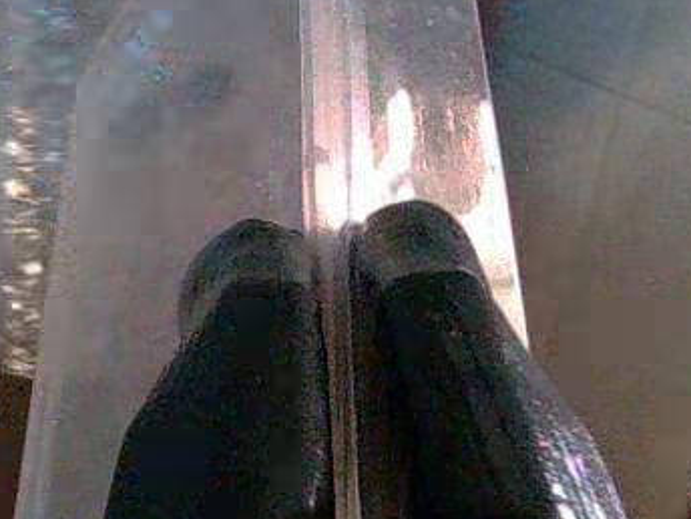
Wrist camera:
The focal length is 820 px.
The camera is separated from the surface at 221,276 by 8.0 cm.
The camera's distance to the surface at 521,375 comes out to 6.8 cm.
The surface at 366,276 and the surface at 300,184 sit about 2.1 cm from each other.
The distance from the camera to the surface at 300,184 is 10.2 cm.
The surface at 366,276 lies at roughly 8.6 cm from the camera.
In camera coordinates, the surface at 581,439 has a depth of 6.6 cm.
